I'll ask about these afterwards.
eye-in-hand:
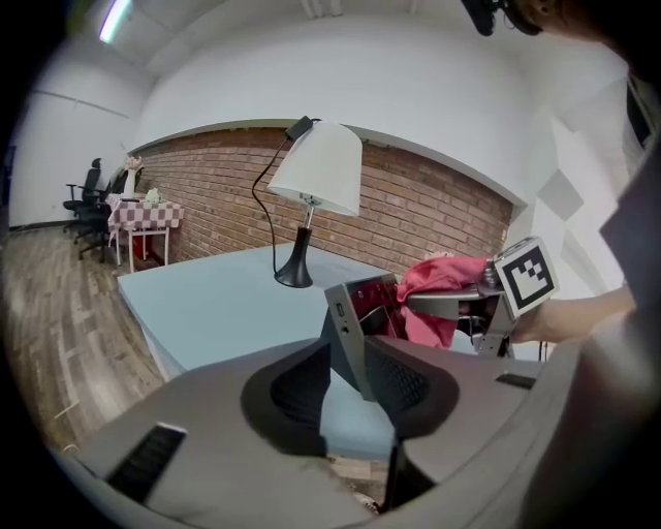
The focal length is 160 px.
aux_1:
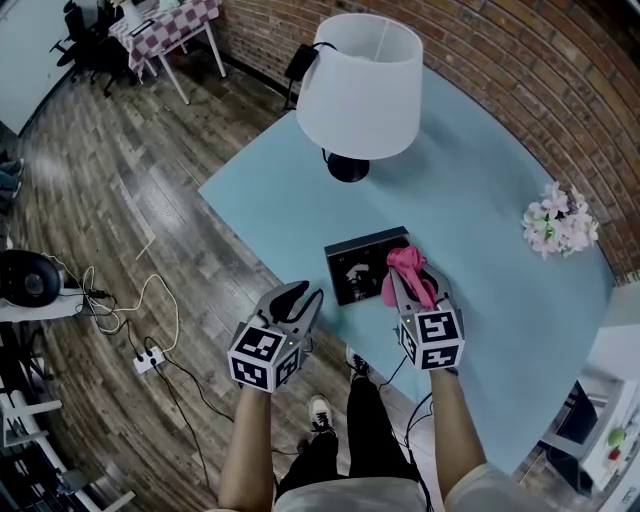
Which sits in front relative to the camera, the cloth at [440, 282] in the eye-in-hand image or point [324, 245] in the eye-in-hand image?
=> cloth at [440, 282] in the eye-in-hand image
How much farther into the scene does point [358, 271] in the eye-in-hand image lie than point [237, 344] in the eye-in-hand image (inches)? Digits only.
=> 20.1
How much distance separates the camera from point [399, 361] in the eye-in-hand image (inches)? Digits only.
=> 2.9
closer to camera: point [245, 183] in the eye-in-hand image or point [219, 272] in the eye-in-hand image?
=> point [219, 272] in the eye-in-hand image
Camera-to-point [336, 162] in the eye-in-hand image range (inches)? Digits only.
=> 10.5
